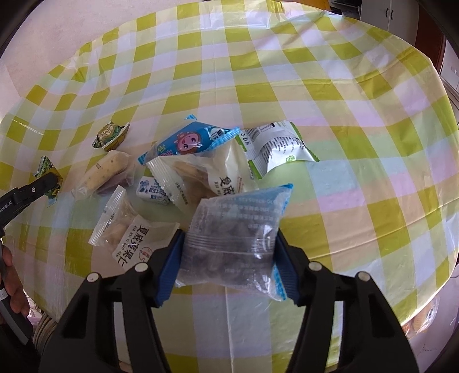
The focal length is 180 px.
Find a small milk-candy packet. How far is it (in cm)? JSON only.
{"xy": [271, 145], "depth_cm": 14.5}
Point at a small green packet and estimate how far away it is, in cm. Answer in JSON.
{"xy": [112, 135], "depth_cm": 19.8}
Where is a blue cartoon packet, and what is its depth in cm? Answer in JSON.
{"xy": [196, 137], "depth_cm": 13.4}
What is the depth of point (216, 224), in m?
0.101
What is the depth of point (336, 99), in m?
0.210
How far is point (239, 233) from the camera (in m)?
0.097
